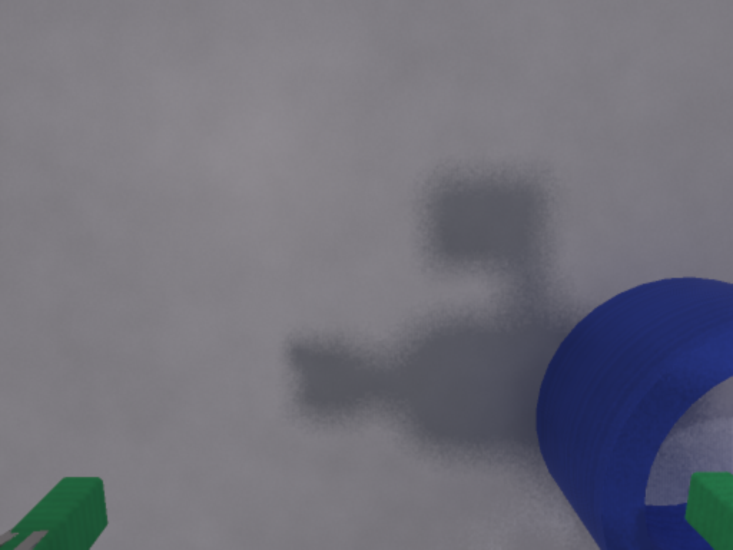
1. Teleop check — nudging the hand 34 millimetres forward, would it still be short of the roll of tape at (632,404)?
yes
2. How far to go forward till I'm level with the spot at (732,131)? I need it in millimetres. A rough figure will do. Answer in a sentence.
Ignoring sideways offset, the spot at (732,131) is ahead of the fingertips along the tool axis by 93 millimetres.
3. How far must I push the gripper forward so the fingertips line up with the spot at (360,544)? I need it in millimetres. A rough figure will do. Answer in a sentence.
Ignoring sideways offset, the spot at (360,544) is ahead of the fingertips along the tool axis by 91 millimetres.
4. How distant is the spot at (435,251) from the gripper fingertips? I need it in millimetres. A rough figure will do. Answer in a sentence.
Measured from the fingertips, the spot at (435,251) is 98 millimetres away.
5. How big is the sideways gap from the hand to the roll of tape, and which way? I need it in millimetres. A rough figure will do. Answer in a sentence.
To be in line with the roll of tape, the fingertips should slide 64 millimetres to the right.
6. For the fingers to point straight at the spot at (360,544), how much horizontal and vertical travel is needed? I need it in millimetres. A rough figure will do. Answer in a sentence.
Relative to where the gripper currently aims, the spot at (360,544) lies 6 millimetres to the left and 86 millimetres down.
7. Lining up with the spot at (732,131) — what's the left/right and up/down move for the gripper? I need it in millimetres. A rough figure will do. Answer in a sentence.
Aligning the claw with the spot at (732,131) in the gripper's frame takes 116 millimetres to the right and 66 millimetres up.
